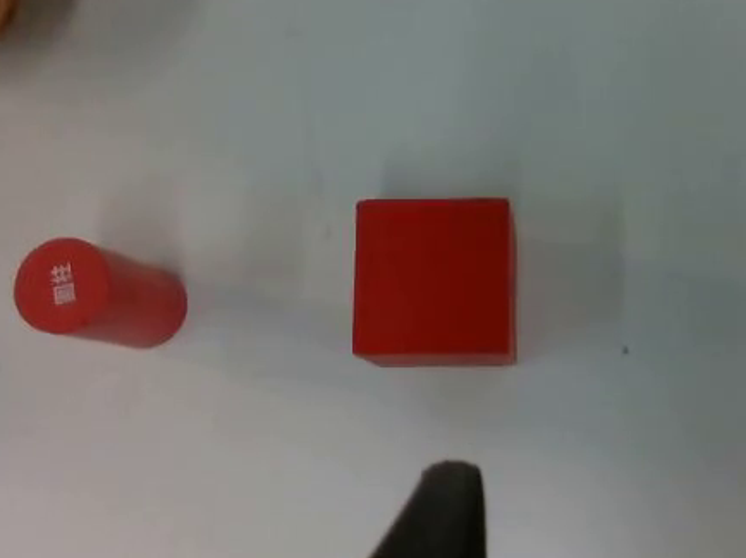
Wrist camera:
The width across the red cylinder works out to 1.1 inches.
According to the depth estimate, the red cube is 12.3 inches from the camera.
